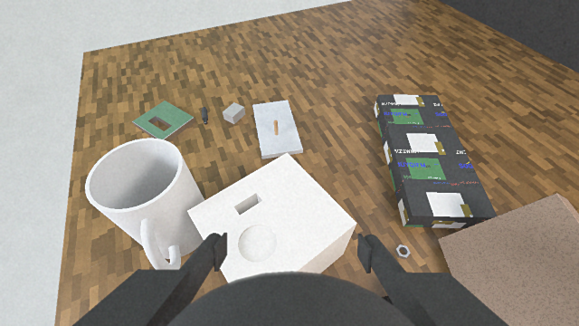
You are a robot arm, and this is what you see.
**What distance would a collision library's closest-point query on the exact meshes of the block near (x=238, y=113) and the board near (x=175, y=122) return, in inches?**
1.8

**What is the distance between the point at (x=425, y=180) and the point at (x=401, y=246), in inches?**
3.4

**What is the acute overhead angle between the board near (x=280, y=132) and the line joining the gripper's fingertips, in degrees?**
78

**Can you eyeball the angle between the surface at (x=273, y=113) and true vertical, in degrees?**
90

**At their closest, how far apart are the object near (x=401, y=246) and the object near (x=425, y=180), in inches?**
1.0

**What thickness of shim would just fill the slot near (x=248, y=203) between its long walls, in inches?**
0.4

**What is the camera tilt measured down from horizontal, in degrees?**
52

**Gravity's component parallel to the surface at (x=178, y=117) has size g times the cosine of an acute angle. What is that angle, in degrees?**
90

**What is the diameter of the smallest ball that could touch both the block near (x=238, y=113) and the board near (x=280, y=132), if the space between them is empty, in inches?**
0.6

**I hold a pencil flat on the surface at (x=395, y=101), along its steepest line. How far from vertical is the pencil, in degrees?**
90

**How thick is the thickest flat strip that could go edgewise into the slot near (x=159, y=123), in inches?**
0.6

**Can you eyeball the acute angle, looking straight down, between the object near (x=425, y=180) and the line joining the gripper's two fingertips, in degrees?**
89

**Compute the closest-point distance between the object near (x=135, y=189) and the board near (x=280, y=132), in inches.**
3.9

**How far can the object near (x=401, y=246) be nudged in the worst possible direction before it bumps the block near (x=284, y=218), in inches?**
2.3

